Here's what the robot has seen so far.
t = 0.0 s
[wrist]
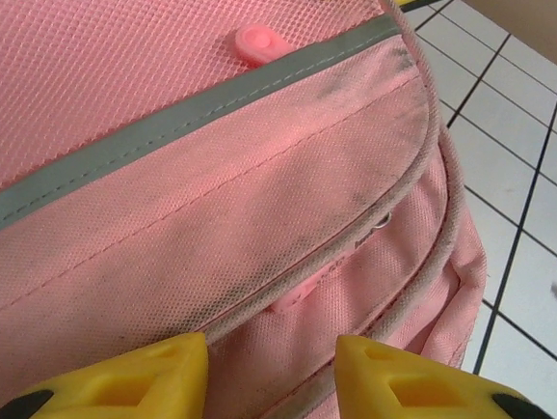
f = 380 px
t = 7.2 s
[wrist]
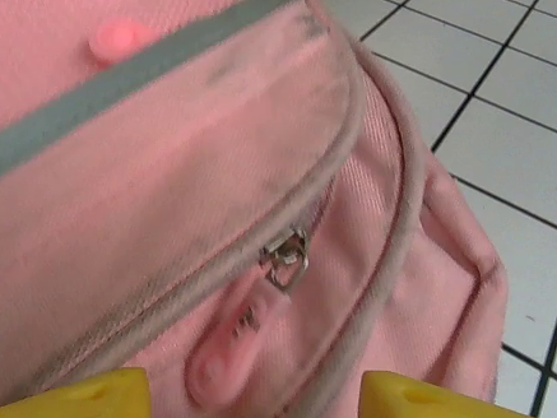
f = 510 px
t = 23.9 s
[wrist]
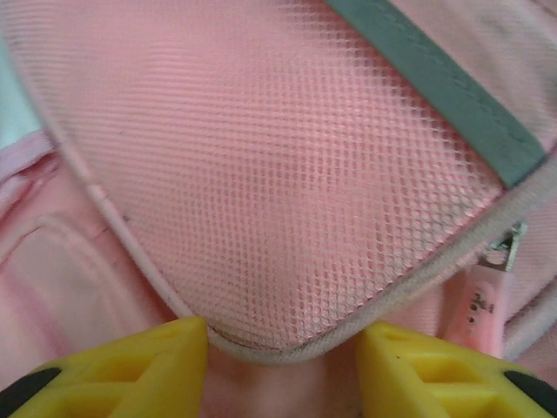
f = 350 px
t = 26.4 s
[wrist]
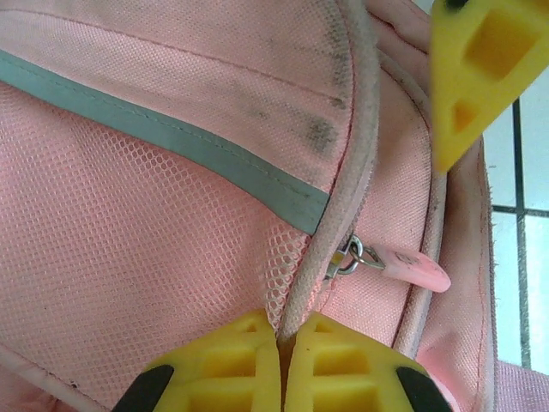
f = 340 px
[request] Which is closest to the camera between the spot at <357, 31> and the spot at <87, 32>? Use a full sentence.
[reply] From the camera's viewpoint, the closer of the spot at <357, 31> and the spot at <87, 32> is the spot at <357, 31>.
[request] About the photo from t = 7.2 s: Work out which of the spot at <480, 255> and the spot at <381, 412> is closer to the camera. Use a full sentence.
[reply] Between the spot at <480, 255> and the spot at <381, 412>, the lens is nearest to the spot at <381, 412>.
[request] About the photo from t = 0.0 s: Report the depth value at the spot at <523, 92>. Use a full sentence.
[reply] The picture puts the spot at <523, 92> at a depth of 493 mm.
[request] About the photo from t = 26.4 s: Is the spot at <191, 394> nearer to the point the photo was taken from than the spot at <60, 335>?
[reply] Yes
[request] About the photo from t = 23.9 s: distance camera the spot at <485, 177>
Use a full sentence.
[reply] Relative to the camera, the spot at <485, 177> sits at a depth of 78 mm.
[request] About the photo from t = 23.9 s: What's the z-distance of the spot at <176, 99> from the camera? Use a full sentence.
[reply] The spot at <176, 99> has a depth from the camera of 104 mm.
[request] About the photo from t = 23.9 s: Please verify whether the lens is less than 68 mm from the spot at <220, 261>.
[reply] No
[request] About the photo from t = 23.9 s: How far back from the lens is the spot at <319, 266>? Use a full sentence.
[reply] From where the picture was taken, the spot at <319, 266> is about 87 mm away.
